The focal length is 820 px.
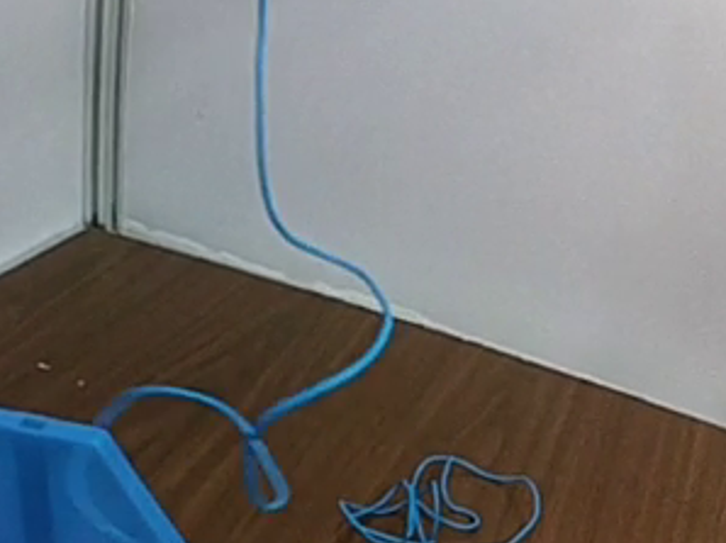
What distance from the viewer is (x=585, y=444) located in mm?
546

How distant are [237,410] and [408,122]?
288 millimetres

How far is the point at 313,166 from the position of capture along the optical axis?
723 millimetres

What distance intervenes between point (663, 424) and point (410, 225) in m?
0.270

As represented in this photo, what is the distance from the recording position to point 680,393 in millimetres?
665

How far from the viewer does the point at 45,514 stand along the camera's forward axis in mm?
318

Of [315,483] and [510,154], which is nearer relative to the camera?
[315,483]

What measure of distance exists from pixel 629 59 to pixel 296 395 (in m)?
0.354

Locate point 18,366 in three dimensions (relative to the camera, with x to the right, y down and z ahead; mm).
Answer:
(-240, 61, 535)

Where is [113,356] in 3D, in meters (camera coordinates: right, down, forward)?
(-0.178, 0.058, 0.564)

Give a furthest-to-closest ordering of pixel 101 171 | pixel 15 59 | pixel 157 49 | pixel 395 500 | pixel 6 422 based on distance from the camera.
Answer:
pixel 101 171
pixel 157 49
pixel 15 59
pixel 395 500
pixel 6 422

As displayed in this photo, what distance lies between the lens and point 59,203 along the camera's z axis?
76.2 centimetres

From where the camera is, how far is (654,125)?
603mm

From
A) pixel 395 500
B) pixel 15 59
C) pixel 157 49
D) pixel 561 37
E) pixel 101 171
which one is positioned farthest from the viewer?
pixel 101 171

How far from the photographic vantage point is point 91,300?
25.01 inches

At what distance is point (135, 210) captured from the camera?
2.654 feet

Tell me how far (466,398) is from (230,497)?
20.3cm

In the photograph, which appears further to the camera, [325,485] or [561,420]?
[561,420]

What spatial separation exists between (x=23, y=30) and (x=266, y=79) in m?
0.217

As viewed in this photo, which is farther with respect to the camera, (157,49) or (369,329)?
(157,49)

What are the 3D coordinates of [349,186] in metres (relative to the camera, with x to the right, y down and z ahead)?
(-0.012, -0.074, 0.716)

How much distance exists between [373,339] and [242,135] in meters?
0.237

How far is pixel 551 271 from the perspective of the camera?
26.51 inches
